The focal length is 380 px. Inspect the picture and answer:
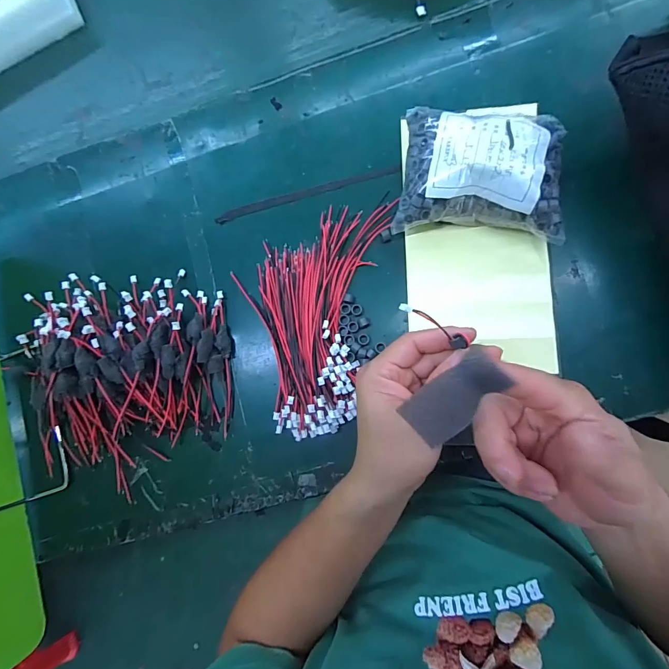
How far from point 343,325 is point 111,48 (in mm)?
403

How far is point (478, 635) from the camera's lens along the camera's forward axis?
10.70 inches

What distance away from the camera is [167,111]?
0.397 metres

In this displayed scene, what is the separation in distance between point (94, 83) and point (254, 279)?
0.292 metres

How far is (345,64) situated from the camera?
1.215 feet

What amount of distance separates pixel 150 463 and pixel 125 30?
46.0cm

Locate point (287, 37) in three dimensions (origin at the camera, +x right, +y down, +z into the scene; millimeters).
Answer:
(-50, -311, 394)

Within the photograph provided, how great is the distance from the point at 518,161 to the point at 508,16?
18.1cm

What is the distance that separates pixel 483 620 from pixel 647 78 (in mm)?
401

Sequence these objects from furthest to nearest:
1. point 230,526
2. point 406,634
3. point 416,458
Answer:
point 230,526
point 406,634
point 416,458

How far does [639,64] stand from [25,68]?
601mm

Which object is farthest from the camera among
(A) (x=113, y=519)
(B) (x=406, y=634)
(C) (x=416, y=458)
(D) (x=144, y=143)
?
(D) (x=144, y=143)

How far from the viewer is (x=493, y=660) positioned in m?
0.251

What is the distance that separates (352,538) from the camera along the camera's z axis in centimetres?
27.1

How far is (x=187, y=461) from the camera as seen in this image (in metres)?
0.351

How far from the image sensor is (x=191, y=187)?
383 mm

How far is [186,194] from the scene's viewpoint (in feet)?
1.254

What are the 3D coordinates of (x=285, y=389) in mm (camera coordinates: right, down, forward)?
(-44, 49, 337)

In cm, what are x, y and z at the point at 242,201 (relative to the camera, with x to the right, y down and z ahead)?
(-9.2, -13.3, 37.7)

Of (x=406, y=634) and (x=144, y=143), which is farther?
(x=144, y=143)

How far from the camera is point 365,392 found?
0.257 metres

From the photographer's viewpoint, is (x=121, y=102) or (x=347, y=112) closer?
(x=347, y=112)

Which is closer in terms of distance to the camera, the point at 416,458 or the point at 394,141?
the point at 416,458
